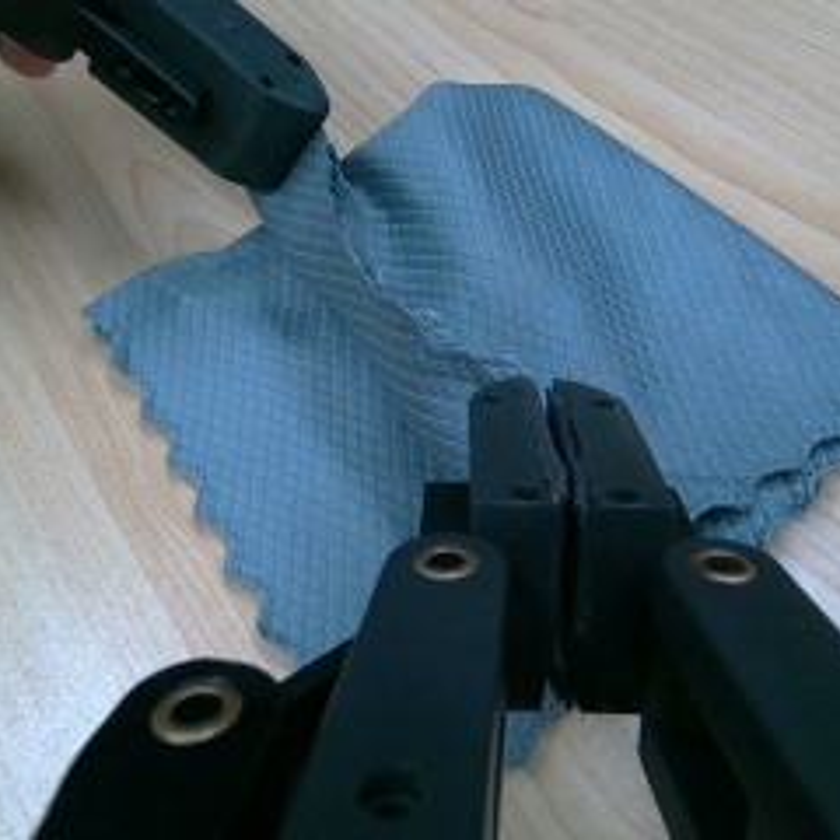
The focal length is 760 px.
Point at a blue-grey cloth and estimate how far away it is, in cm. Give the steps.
Location: (467, 257)
Edge pixels: (207, 524), (744, 230)
Size in pixels = sqrt((744 - 207)^2 + (524 - 230)^2) = 612 px
True size ≈ 12.3 cm
Distance from the camera = focal length * true size / size in pixels = 760 * 12.3 / 612 = 15.3 cm
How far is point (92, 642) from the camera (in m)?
0.129
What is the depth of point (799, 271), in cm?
16.1
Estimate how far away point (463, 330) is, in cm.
13.6
